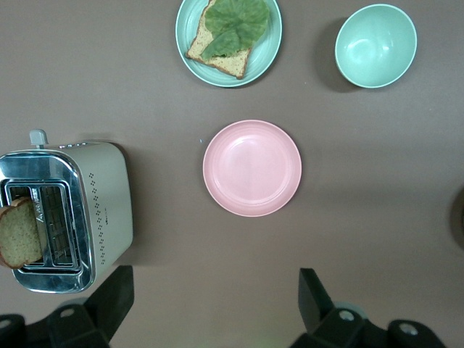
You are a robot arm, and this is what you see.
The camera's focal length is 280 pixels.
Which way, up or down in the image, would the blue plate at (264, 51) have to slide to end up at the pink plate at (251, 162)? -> down
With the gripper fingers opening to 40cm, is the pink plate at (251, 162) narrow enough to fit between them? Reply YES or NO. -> YES.
